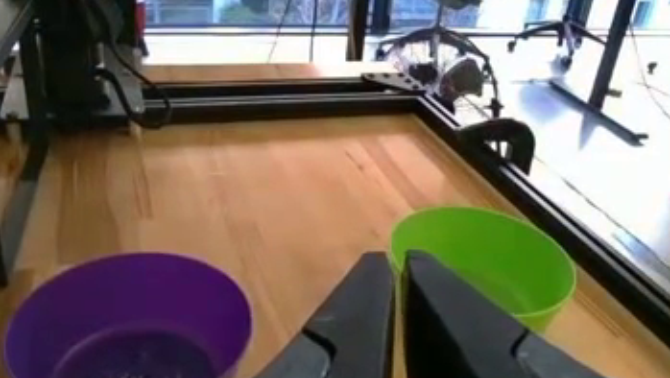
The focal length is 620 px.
Input: What depth does the camera see pixel x=8, y=6 at, in centimetres?
Output: 45.4cm.
Input: What depth does the camera see pixel x=35, y=81 at, in centimetres?
Output: 54.3cm.
Input: What depth does the camera see pixel x=490, y=135 at, in centimetres?
Output: 62.9cm.
